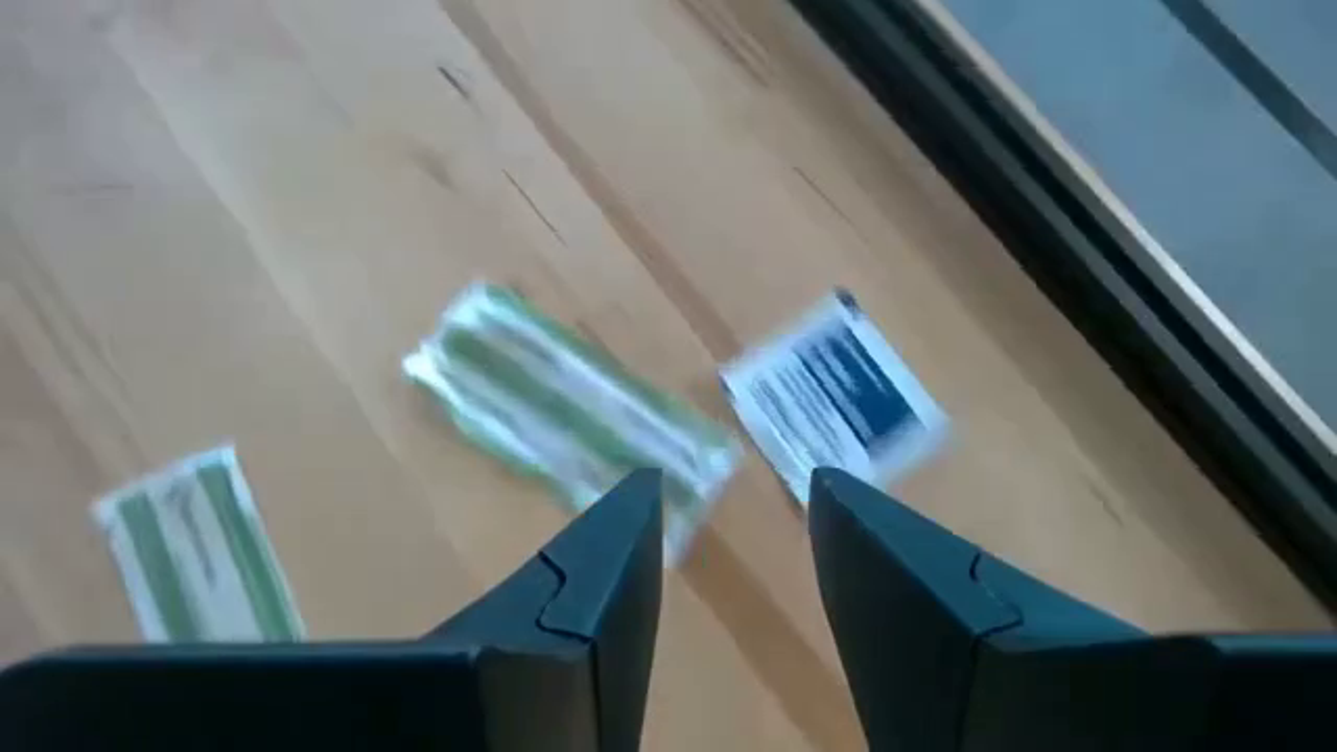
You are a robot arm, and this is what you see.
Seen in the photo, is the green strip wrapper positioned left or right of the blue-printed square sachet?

left

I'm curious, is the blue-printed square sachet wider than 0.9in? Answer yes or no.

yes

